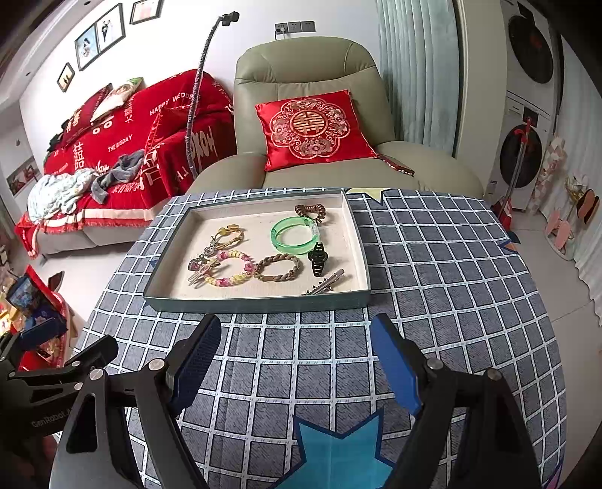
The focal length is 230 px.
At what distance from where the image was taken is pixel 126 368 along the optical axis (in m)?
0.22

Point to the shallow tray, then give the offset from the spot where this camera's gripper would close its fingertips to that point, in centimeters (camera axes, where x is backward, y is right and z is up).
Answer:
[260, 302], offset (-12.1, -3.9, -1.3)

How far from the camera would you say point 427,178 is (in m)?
0.60

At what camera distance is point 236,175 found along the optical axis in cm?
70.7

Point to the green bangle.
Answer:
[295, 234]

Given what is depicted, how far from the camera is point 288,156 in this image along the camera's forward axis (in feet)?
2.53

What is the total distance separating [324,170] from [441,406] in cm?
73.9

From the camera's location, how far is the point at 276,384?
8.19 inches

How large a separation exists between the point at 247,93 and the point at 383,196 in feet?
2.95

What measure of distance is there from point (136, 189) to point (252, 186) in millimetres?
671

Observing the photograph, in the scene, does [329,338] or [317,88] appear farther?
[317,88]

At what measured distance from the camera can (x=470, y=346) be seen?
0.647 feet

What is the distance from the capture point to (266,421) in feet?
0.59

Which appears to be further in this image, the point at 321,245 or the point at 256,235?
the point at 256,235

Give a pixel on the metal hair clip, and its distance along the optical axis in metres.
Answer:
(324, 283), 0.278 metres

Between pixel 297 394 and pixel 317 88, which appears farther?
pixel 317 88

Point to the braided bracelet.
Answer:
(279, 268)

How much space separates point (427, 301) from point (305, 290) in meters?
0.15

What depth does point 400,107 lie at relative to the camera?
933mm

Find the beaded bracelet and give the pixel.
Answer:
(231,269)

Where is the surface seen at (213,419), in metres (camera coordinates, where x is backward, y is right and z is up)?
(-0.183, -0.082, -0.163)

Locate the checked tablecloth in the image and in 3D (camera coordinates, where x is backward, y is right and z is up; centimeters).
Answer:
(432, 263), at (-29.0, 19.6, -0.8)

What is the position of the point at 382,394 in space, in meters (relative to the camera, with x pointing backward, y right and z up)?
(-0.187, 0.085, -0.133)
